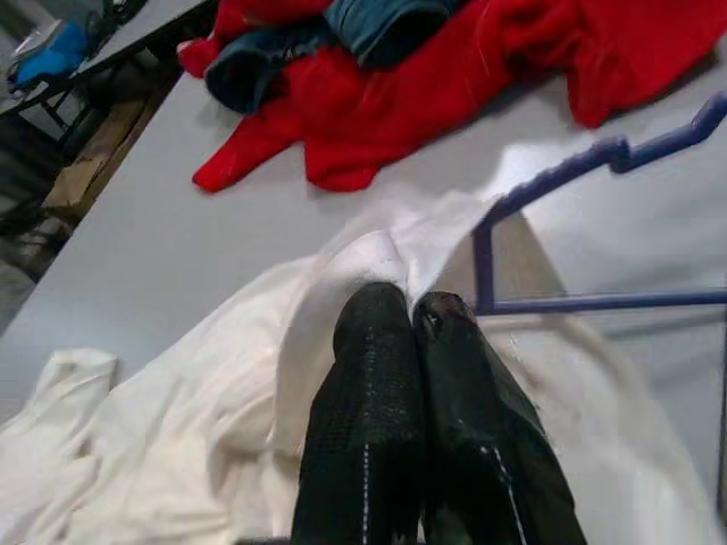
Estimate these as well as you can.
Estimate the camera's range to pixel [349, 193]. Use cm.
Roughly 33.3 centimetres.

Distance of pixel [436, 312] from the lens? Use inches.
3.1 inches from the camera.

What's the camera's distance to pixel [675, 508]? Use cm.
I'd say 15.4 centimetres.

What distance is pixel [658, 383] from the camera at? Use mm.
Maybe 179 millimetres.

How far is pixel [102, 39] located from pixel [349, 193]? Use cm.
Around 127.4 centimetres, point to point.

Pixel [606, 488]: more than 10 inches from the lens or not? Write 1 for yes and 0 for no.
0

